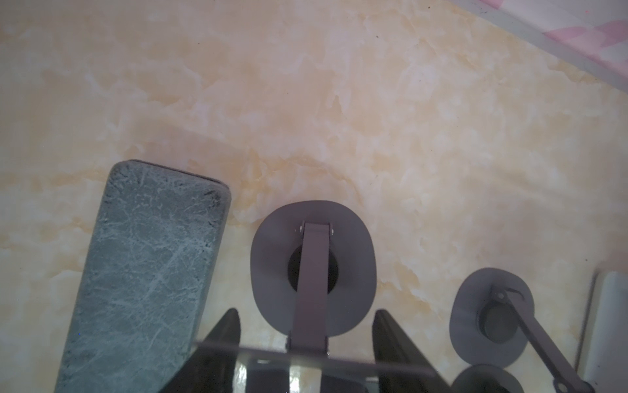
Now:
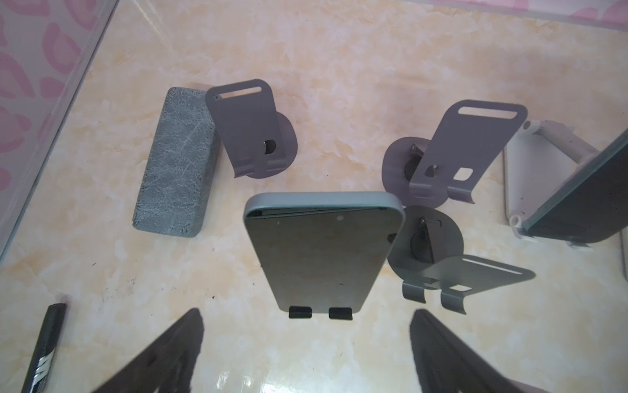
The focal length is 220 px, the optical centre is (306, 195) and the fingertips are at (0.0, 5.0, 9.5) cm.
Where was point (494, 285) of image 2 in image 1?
out of view
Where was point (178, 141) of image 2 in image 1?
[137, 284]
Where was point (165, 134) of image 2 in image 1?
[108, 268]
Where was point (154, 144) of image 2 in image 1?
[85, 290]
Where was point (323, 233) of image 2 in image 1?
out of view
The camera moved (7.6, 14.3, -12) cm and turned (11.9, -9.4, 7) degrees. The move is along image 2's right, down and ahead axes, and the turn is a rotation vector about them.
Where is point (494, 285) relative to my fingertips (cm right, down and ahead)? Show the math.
Same point in image 1: out of view, so can't triangulate
Estimated depth ≈ 17.2 cm
Right of the camera ≈ 14.7 cm
Down from the camera ≈ 6.5 cm
From the fingertips = (right, down, depth) - fingertips = (14.7, 6.5, 17.2) - (0.0, 5.0, 9.5) = (14.7, 1.5, 7.7) cm
Is that point where the fingertips would close? no
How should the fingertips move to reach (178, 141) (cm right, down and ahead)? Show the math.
Same point in image 1: (137, 284)
Lens distortion: small
Corrected for the turn = (137, 284) rotated by (-11.9, 9.4, -7) degrees = (187, 349)
Parallax in y = 349 - 141 = 208 px
Pixels from centre = 349 - 195 = 154 px
Depth = (focal length × move down - pixels from centre × move ahead) / parallax = (220 × 14.3 - 154 × (-12)) / 208 = (3146 - (-1848)) / 208 = 4994 / 208 = 24.0 cm
Right of the camera ≈ -14.1 cm
Down from the camera ≈ -5.5 cm
From the fingertips = (right, down, depth) - fingertips = (-14.1, -5.5, 24.0) - (0.0, 5.0, 9.5) = (-14.1, -10.5, 14.5) cm
Is that point where the fingertips would close? no
